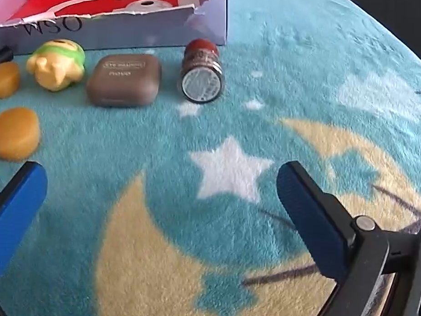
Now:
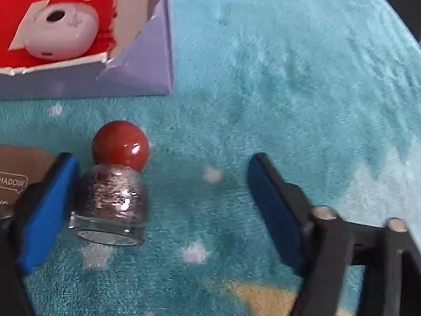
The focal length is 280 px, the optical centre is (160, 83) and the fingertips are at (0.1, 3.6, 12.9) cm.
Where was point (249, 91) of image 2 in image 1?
[272, 45]
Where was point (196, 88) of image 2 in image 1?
[240, 43]
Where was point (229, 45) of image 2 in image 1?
[257, 28]
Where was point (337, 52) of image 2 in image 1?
[329, 33]
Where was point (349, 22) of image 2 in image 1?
[338, 22]
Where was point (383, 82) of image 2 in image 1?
[362, 46]
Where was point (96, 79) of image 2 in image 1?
[184, 24]
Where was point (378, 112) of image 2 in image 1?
[359, 57]
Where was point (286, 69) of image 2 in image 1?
[294, 38]
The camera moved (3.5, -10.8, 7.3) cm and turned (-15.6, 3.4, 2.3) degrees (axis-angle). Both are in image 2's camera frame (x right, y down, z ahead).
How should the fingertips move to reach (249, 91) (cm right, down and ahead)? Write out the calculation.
Same point in image 1: (272, 45)
Lens distortion: small
With the camera's turn undone = (272, 45) rotated by (15.6, -3.4, -2.3) degrees = (258, -40)
Disparity in y = -40 − 91 = -131 px
Pixels from centre = -40 − 83 = -123 px
Depth = (focal length × move down − pixels from centre × move ahead) ÷ disparity = (280 × (-10.8) − (-123) × 7.3) ÷ (-131) = (-3024 − (-897.9)) ÷ (-131) = -2126.1 ÷ (-131) = 16.2 cm
Right of the camera ≈ 5.3 cm
Down from the camera ≈ 0.5 cm
From the fingertips = (right, down, depth) − fingertips = (5.3, 0.5, 16.2) − (0.1, 3.6, 12.9) = (5.2, -3.1, 3.3) cm
Between the fingers? no
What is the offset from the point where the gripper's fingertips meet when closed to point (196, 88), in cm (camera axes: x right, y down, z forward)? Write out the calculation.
Same point in image 1: (240, 43)
Lens distortion: small
With the camera's turn undone = (240, 43) rotated by (15.6, -3.4, -2.3) degrees = (225, -42)
Disparity in y = -42 − 88 = -130 px
Pixels from centre = -42 − 83 = -125 px
Depth = (focal length × move down − pixels from centre × move ahead) ÷ disparity = (280 × (-10.8) − (-125) × 7.3) ÷ (-130) = (-3024 − (-912.5)) ÷ (-130) = -2111.5 ÷ (-130) = 16.2 cm
Right of the camera = (x − centre x) × depth ÷ focal length = (196 − 160) × 16.2 ÷ 280 = 2.1 cm
Down from the camera = (y − centre y) × depth ÷ focal length = (88 − 83) × 16.2 ÷ 280 = 0.3 cm
From the fingertips = (right, down, depth) − fingertips = (2.1, 0.3, 16.2) − (0.1, 3.6, 12.9) = (2.0, -3.3, 3.3) cm
Between the fingers? no
